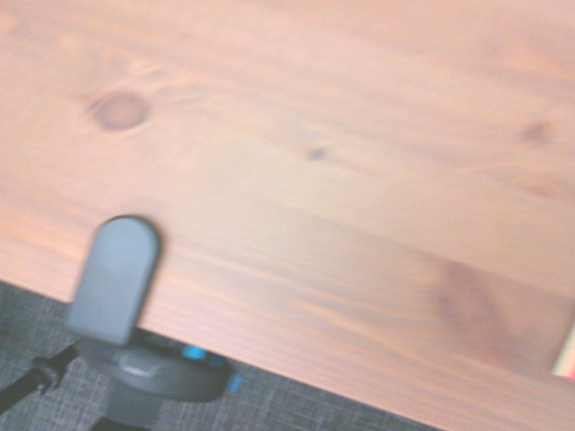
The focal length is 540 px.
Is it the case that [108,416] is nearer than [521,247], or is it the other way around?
[521,247]

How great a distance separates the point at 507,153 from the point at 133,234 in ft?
0.654

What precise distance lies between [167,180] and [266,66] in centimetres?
8.2

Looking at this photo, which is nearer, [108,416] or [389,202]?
[389,202]

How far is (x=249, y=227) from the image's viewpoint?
0.295 meters

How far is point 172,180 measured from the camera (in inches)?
11.67

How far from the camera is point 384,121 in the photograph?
0.288 m

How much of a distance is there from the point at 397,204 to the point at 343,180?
3.1cm

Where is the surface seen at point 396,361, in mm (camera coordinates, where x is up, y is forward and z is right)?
(-81, 292, 58)

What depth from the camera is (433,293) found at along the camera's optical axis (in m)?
0.290

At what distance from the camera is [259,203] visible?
29.4cm

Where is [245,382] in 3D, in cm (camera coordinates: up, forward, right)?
(-32.3, 102.9, -8.0)

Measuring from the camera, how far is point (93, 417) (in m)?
1.048

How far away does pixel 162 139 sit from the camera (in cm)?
29.6

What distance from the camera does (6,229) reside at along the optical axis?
30.3 cm

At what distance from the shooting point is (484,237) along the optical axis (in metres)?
0.287

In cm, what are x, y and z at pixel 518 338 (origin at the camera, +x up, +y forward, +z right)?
(-6.7, 28.6, 12.0)

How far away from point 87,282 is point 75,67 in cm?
11.7

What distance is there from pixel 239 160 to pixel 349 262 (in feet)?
0.265

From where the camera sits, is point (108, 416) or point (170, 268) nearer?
point (170, 268)

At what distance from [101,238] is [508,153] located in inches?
8.58
